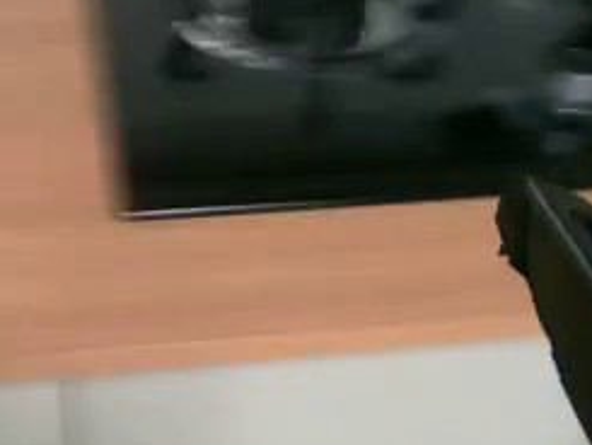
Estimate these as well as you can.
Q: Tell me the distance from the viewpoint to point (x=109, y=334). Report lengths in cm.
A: 37.4 cm
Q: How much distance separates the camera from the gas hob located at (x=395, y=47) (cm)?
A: 57.4 cm
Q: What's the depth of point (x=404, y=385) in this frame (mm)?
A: 466 mm
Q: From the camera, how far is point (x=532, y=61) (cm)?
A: 57.9 cm
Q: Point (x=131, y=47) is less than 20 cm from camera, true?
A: no
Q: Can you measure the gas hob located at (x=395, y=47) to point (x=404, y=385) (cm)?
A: 24.2 cm
